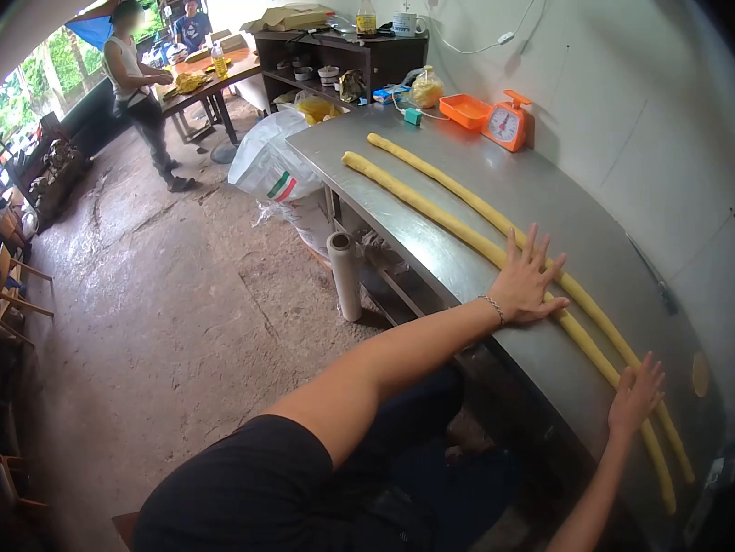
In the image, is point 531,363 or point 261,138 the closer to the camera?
point 531,363

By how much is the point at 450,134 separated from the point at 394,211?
38.2 cm

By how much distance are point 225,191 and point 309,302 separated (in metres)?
1.084

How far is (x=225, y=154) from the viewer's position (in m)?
1.945

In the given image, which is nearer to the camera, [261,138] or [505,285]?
[505,285]

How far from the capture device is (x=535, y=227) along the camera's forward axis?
463mm

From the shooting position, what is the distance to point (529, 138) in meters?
0.698

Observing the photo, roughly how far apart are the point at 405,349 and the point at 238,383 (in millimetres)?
1008

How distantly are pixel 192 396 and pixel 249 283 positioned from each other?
63.7 centimetres

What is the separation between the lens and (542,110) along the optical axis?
60.3cm

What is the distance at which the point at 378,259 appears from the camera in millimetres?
882

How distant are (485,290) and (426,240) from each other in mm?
145

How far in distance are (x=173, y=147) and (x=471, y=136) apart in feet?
9.498

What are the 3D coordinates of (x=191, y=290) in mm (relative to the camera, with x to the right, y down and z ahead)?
(-942, 79, 1304)

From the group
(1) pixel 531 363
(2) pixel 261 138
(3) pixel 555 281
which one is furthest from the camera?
(2) pixel 261 138

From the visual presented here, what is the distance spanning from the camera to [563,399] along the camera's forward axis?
0.371 meters

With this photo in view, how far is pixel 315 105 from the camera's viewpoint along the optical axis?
4.153ft

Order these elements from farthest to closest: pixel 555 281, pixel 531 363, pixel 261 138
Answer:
pixel 261 138, pixel 555 281, pixel 531 363

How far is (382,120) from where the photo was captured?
751mm

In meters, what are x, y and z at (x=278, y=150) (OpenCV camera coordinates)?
(-0.272, -0.391, 0.785)

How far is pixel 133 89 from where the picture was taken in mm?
1004

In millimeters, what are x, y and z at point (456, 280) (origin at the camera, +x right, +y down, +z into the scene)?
(159, 7, 486)
